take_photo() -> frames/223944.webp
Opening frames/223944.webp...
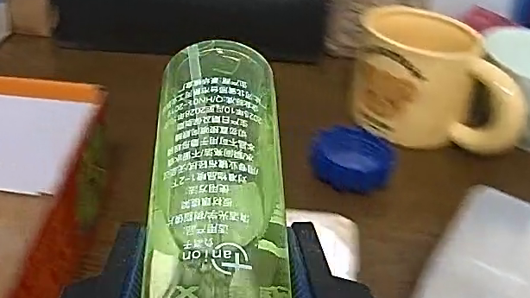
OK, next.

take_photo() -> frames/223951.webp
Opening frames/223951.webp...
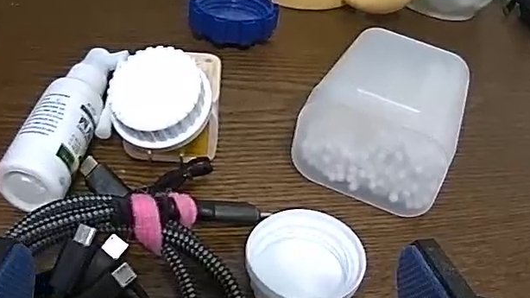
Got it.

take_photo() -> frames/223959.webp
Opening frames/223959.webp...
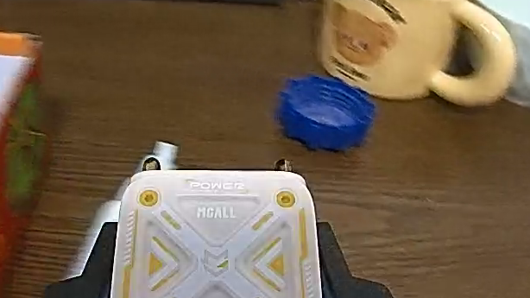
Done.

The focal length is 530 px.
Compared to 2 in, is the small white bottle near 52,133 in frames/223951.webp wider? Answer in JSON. {"answer": false}
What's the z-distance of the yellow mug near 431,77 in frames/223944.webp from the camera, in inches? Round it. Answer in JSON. {"answer_in": 13}
